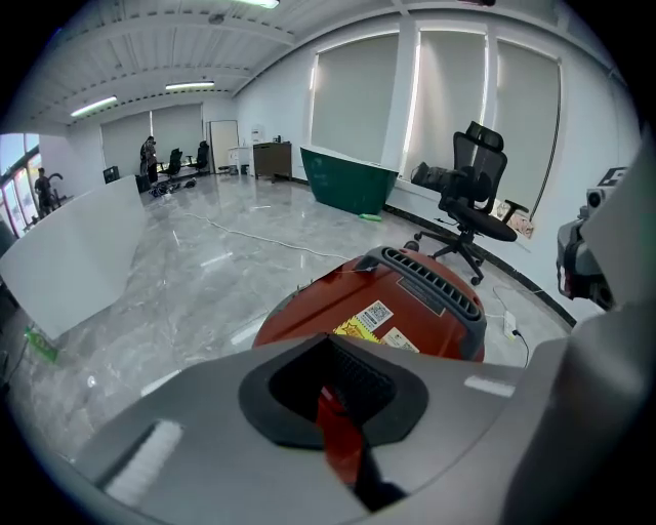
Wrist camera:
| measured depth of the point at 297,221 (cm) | 132 |
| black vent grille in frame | True. |
